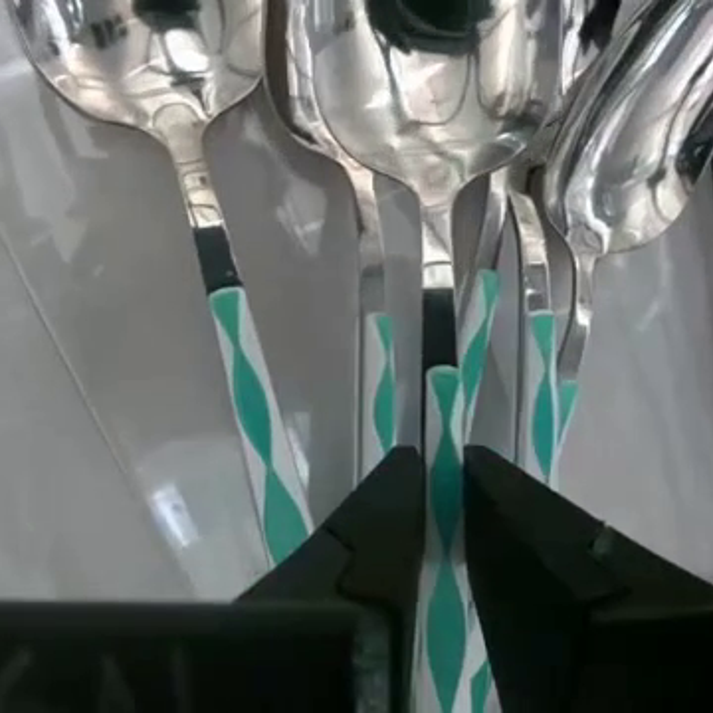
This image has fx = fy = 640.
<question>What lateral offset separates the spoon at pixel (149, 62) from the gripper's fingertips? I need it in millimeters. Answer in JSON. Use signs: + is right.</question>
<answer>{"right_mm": -47}</answer>
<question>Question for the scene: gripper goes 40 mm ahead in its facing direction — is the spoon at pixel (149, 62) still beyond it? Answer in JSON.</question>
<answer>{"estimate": false}</answer>
